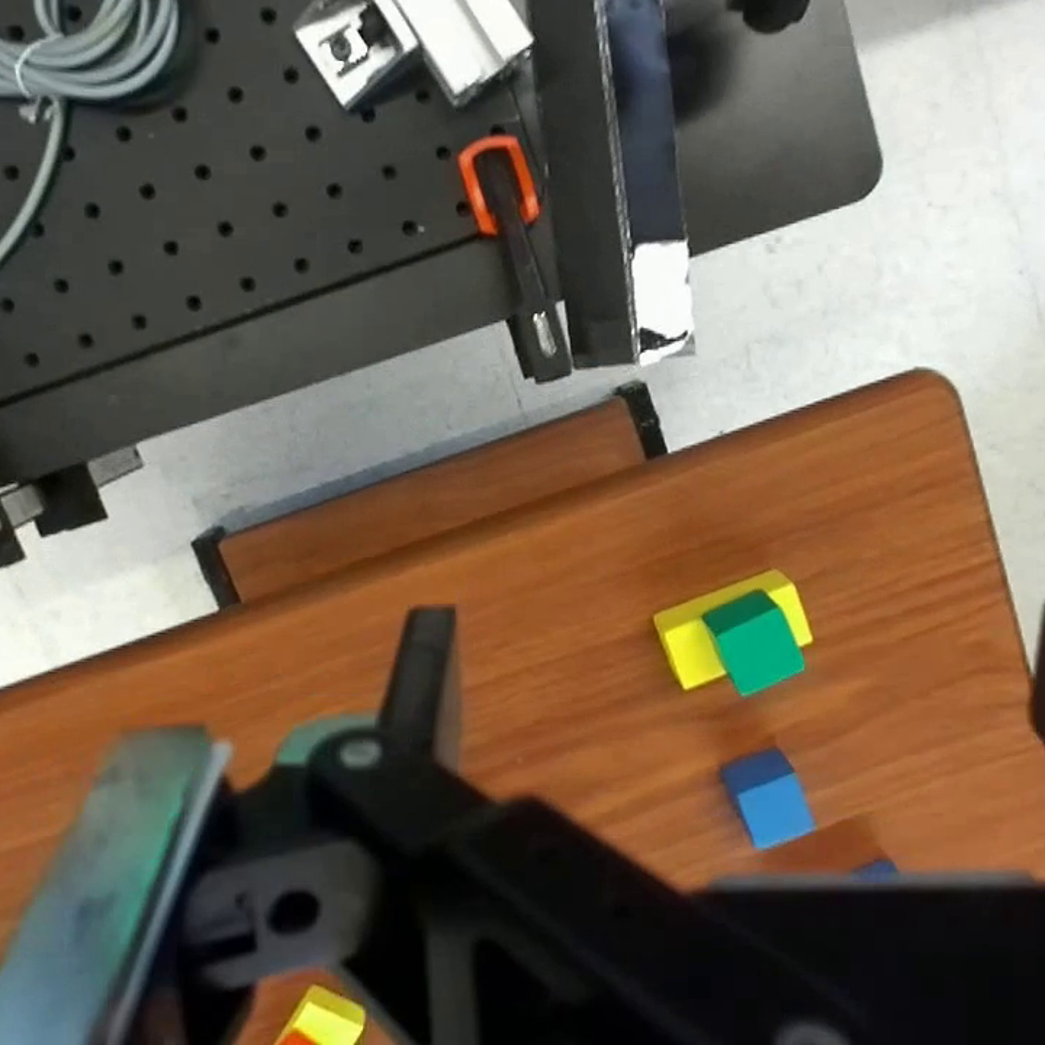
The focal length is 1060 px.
Centring the blue block at (x=762, y=781) horizontally in the photo means moving it to the left.
To get the blue block at (x=762, y=781) to the position of the green block at (x=749, y=629), move it in camera terms 1.4 cm to the left, 7.4 cm up and 5.1 cm back.
